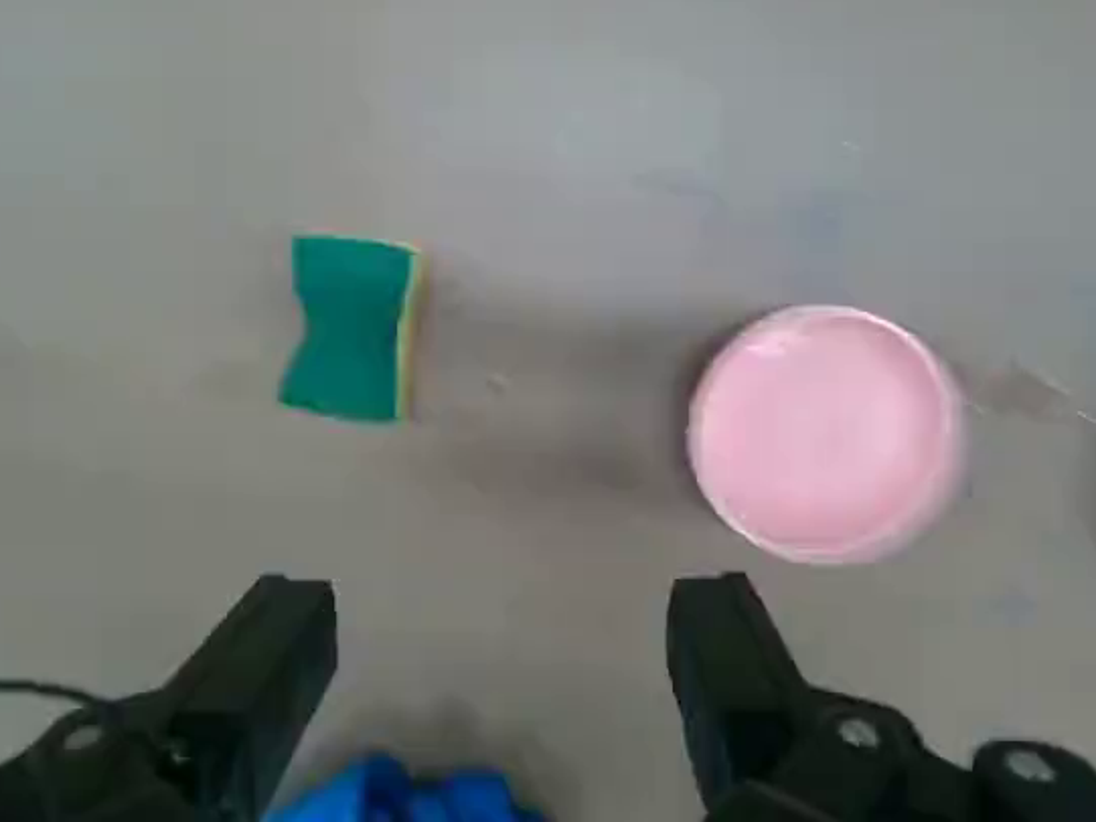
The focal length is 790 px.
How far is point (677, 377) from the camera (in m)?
0.46
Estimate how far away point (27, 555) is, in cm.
50.1
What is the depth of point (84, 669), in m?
0.51
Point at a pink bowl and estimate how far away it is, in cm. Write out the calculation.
Position in the image: (823, 436)
Edge pixels: (825, 306), (825, 561)
Size in pixels = 561 - 306 = 255 px
Physical size ≈ 13.7 cm
Depth = focal length * physical size / size in pixels = 790 * 13.7 / 255 = 42.4 cm
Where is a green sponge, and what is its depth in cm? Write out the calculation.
Position in the image: (355, 284)
Edge pixels: (342, 416), (359, 239)
Size in pixels = sqrt((359 - 342)^2 + (416 - 239)^2) = 178 px
Physical size ≈ 10.6 cm
Depth = focal length * physical size / size in pixels = 790 * 10.6 / 178 = 47.0 cm
